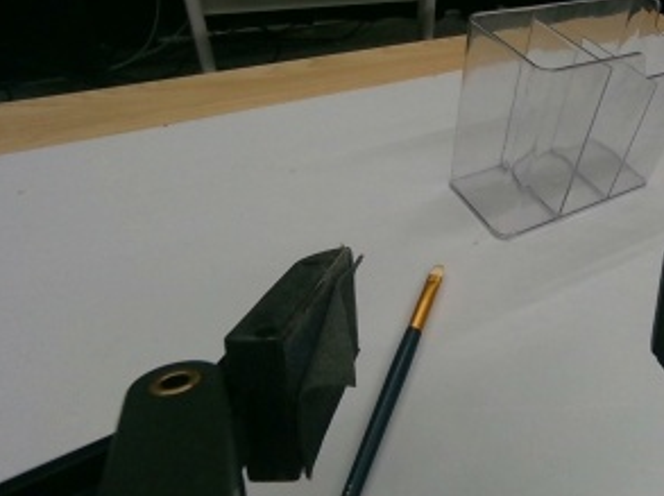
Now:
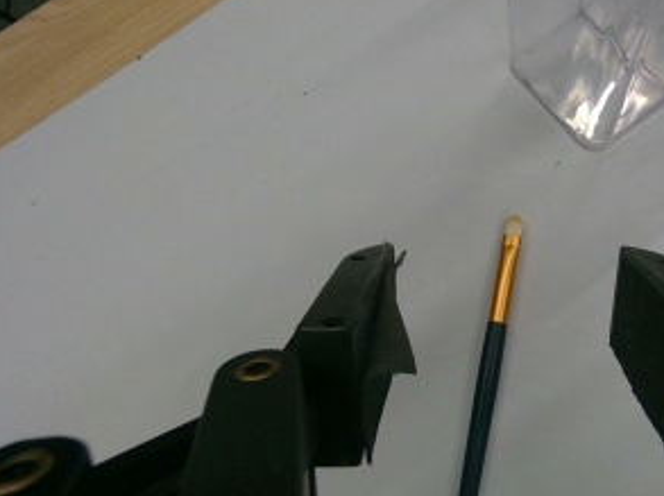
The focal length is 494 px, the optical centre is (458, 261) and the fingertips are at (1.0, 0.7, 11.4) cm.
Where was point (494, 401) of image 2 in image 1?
[401, 387]
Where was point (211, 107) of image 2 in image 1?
[213, 164]
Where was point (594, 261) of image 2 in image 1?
[498, 305]
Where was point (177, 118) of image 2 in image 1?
[181, 165]
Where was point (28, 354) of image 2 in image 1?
out of view
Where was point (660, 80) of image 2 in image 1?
[551, 208]
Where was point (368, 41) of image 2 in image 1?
[349, 152]
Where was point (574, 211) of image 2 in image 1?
[484, 272]
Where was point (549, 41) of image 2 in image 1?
[479, 176]
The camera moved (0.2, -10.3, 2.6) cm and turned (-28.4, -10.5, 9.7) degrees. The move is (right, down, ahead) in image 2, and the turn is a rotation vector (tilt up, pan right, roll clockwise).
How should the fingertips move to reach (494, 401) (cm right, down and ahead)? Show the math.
Same point in image 1: (401, 387)
Lens distortion: small
Corrected for the turn = (401, 387) rotated by (28.4, 10.5, -9.7) degrees = (494, 137)
Shift in y = 137 - 401 = -264 px
Pixels from centre = 137 - 261 = -124 px
Depth = (focal length · move down - pixels from centre · move ahead) / shift = (494 · (-10.3) - (-124) · 2.6) / (-264) = (-5088.2 - (-322.4)) / (-264) = -4765.8 / (-264) = 18.1 cm
Right of the camera = (x - centre x) · depth / focal length = (494 - 458) · 18.1 / 494 = 1.3 cm
Down from the camera = (y - centre y) · depth / focal length = (401 - 261) · 18.1 / 494 = 5.1 cm
Offset = (right, down, depth) - fingertips = (1.3, 5.1, 18.1) - (1.0, 0.7, 11.4) = (0.3, 4.4, 6.7) cm
Is that point where the fingertips would close? no
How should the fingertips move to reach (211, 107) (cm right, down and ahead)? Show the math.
Same point in image 1: (213, 164)
Lens distortion: small
Corrected for the turn = (213, 164) rotated by (28.4, 10.5, -9.7) degrees = (240, -74)
Shift in y = -74 - 107 = -181 px
Pixels from centre = -74 - 261 = -335 px
Depth = (focal length · move down - pixels from centre · move ahead) / shift = (494 · (-10.3) - (-335) · 2.6) / (-181) = (-5088.2 - (-871)) / (-181) = -4217.2 / (-181) = 23.3 cm
Right of the camera = (x - centre x) · depth / focal length = (211 - 458) · 23.3 / 494 = -11.7 cm
Down from the camera = (y - centre y) · depth / focal length = (107 - 261) · 23.3 / 494 = -7.3 cm
Offset = (right, down, depth) - fingertips = (-11.7, -7.3, 23.3) - (1.0, 0.7, 11.4) = (-12.7, -8.0, 11.9) cm
Is that point where the fingertips would close? no
